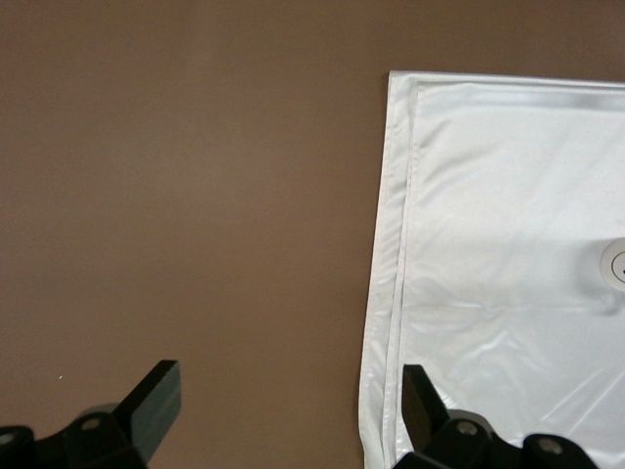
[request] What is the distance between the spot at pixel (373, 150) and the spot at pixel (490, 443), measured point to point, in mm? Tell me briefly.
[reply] About 534 millimetres apart.
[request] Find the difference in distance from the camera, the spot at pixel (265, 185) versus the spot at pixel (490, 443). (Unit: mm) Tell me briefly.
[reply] 505 millimetres more distance.
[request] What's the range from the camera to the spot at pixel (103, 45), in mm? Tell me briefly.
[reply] Somewhere near 590 millimetres.
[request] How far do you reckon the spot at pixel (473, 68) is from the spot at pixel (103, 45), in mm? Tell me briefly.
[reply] Roughly 581 millimetres.
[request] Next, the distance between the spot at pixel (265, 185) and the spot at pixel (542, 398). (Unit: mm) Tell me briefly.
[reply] About 581 millimetres, straight-line.
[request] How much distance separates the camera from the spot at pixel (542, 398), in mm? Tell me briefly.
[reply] Approximately 629 millimetres.
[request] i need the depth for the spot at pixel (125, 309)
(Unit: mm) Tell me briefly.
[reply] Maybe 628 millimetres.
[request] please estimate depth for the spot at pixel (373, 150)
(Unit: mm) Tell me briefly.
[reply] Around 596 millimetres.
